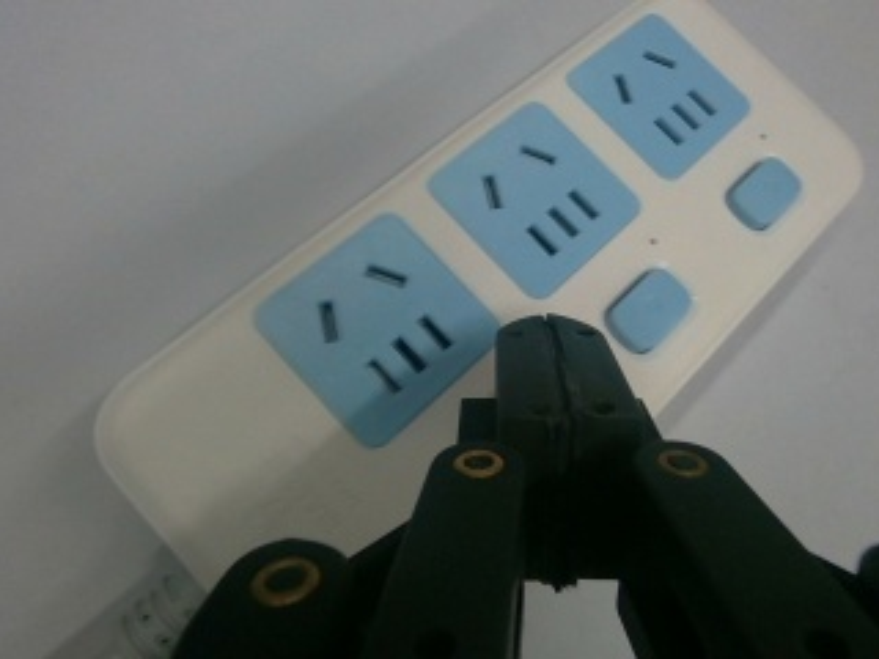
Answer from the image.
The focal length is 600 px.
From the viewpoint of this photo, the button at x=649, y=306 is 12 centimetres away.
